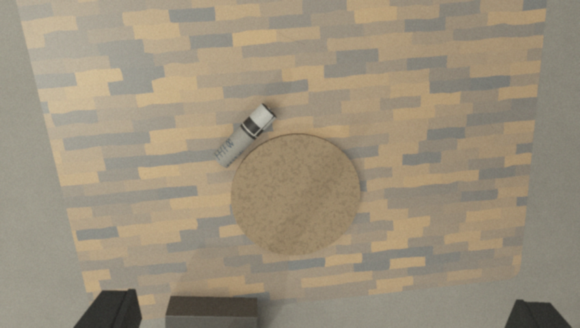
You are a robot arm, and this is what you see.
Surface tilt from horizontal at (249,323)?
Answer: 0 degrees
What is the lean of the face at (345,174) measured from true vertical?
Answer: 90 degrees
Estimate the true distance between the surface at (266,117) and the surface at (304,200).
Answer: 71 mm
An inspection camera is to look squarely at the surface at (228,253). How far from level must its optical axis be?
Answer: 90 degrees
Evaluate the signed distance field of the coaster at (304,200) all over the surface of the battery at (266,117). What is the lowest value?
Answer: 5 mm
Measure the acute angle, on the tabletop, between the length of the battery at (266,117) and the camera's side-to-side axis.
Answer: 45 degrees
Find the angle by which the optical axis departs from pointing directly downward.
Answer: 19 degrees
